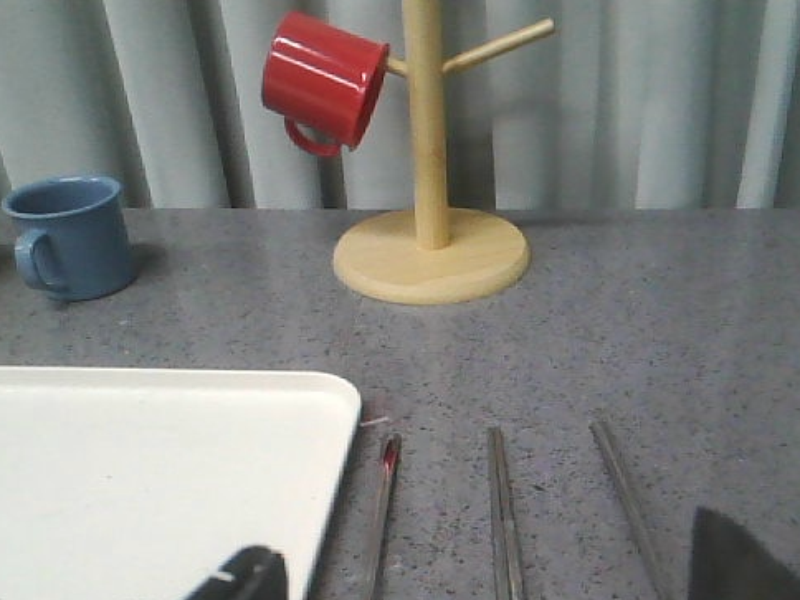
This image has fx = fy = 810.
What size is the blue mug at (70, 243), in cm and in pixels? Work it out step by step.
Real span ≈ 9.3 cm
Edge pixels: (58, 177), (80, 299)
Span in the image = √((80 − 58)² + (299 − 177)²) = 124 px
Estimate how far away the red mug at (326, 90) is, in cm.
50.4
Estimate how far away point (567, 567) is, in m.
0.364
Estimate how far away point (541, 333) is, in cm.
52.9
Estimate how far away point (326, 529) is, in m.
0.386
